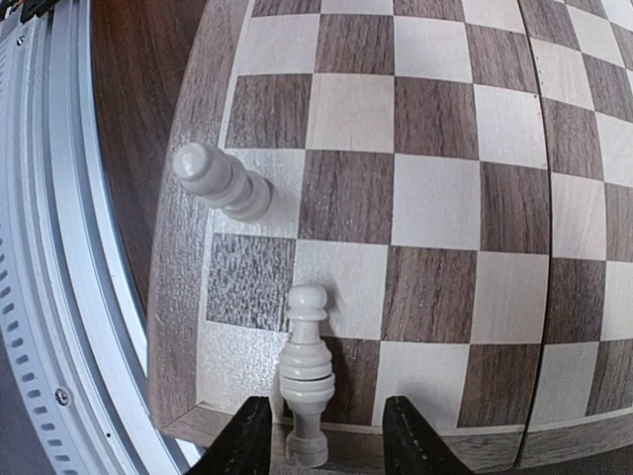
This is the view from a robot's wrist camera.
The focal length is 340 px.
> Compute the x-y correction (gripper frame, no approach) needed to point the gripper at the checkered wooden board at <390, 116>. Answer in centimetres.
Move 2.2 centimetres to the right and 8.0 centimetres up.
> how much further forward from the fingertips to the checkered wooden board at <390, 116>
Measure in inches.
The checkered wooden board at <390, 116>: 2.1 inches.
